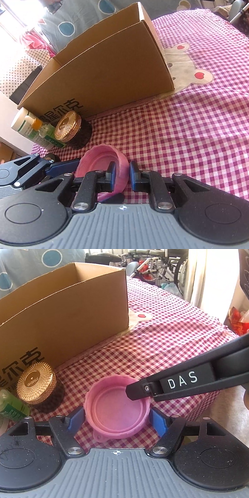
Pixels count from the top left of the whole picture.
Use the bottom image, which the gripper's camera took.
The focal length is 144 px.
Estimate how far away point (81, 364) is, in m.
0.205
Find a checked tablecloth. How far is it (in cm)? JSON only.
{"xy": [165, 348], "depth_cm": 20.6}
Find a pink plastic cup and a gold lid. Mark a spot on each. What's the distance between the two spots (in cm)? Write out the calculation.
Pink plastic cup: pixel (117, 410), depth ≈ 13.8 cm
Gold lid: pixel (35, 383), depth ≈ 14.3 cm
Difference across the image ≈ 9.5 cm
Depth difference = 14.3 - 13.8 = 0.5 cm
Straight-line distance = √(difference across the image² + depth difference²) = √(9.5² + 0.5²) = 9.5 cm
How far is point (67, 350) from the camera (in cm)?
19.8
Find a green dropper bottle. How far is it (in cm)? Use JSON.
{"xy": [5, 400], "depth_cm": 12.6}
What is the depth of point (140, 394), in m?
0.122
